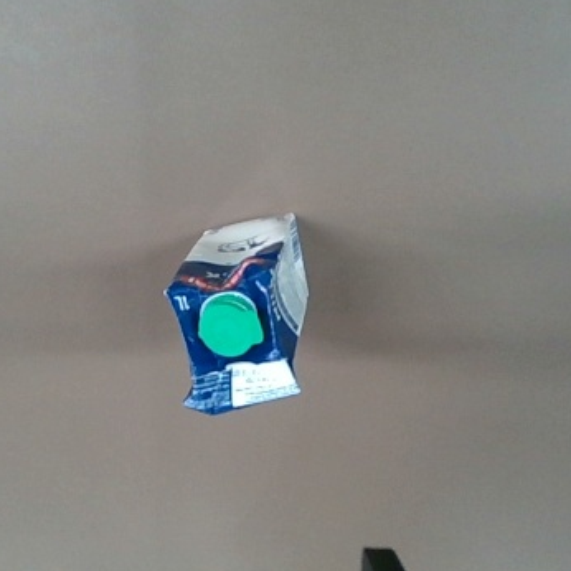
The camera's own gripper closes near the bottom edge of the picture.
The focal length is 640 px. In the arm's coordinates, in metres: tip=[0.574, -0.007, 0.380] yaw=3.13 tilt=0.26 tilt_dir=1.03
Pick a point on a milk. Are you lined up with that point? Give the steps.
Milk: at (241, 334)
Spot straight below the gripper: (247, 314)
Error right in the image ≈ -0.003 m
Error up in the image ≈ -0.012 m
Image right, in the arm's axes = (cos(yaw), sin(yaw)) = (cos(3.13), sin(3.13)) = (-1.000, 0.012)
Image up, in the arm's axes = (-sin(yaw), cos(yaw)) = (-0.012, -1.000)
Move = error right × image right + error up × image up = -0.003 × (-1.000, 0.012) + (-0.012) × (-0.012, -1.000) = (0.003, 0.012) m
Target = tip + move = (0.574, -0.007) + (0.003, 0.012) = (0.577, 0.005) m
Length of the move = √(0.003² + 0.012²) = 0.012 m
Lined up (within 0.02 m)? 0.012 < 0.02, so yes
